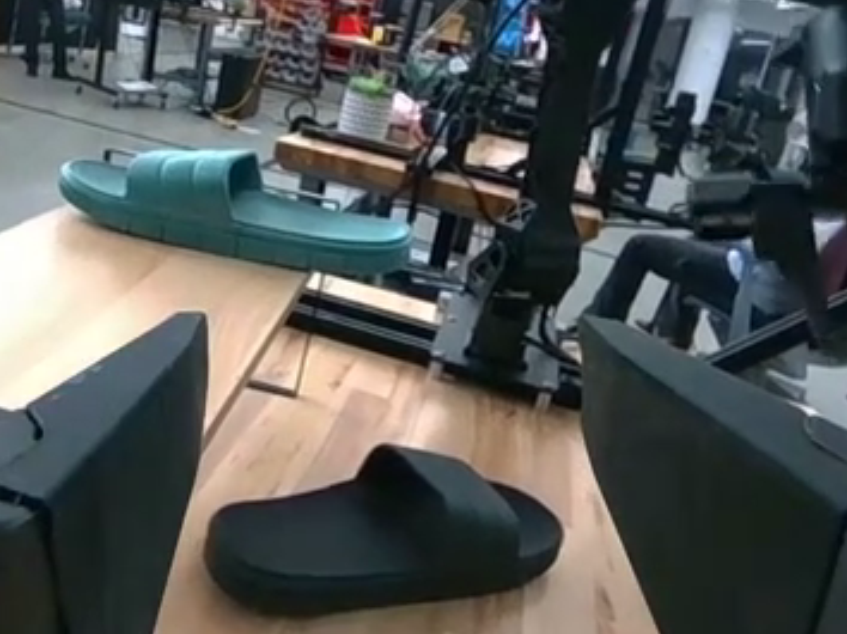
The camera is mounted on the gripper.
> With the textured black strap @ (443, 501) as the goal, is the required motion of the teal slide @ (190, 199) to the left or to the right in the image? Answer in JSON.
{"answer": "right"}
> Which direction on screen, down or up, brings the textured black strap @ (443, 501) to the teal slide @ (190, 199)? Answer in JSON.
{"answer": "up"}
